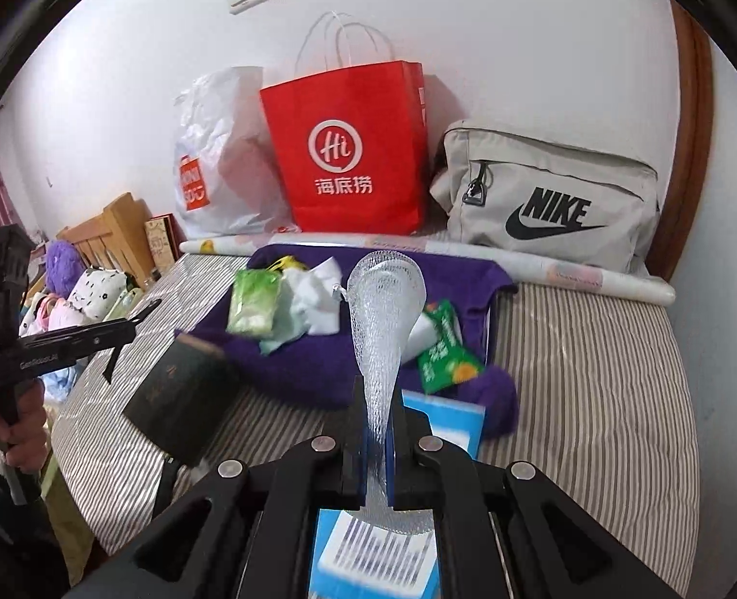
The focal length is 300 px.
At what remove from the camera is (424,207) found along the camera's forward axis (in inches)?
17.48

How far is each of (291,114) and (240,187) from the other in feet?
0.504

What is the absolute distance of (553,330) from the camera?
29.7 cm

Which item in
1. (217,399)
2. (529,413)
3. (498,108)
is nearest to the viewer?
(529,413)

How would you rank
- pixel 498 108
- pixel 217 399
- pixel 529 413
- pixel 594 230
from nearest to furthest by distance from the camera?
pixel 529 413 < pixel 217 399 < pixel 594 230 < pixel 498 108

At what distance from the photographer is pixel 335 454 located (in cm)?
7.3

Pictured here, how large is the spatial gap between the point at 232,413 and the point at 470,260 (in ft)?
1.070

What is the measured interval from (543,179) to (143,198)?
3.626 feet

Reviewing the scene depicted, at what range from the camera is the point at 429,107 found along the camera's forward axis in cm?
41.3

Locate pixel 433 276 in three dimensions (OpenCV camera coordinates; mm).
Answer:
(81, -29, 363)

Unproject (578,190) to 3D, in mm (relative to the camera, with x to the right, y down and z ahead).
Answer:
(267, -143, 293)

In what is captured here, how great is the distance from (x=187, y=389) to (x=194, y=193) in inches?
15.16

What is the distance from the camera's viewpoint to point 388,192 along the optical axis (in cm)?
42.3

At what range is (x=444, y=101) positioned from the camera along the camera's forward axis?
0.398m

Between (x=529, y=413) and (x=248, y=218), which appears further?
(x=248, y=218)

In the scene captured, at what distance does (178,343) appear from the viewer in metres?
0.275

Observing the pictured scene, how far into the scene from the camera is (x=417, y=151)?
0.383m

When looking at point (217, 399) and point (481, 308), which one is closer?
point (217, 399)

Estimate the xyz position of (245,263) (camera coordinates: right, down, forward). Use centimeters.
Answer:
(-21.6, -6.5, 48.9)

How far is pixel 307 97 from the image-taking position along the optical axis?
0.351 metres

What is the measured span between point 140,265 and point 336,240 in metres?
0.861

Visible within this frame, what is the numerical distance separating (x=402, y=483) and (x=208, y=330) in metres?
0.333

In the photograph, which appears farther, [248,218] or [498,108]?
[248,218]
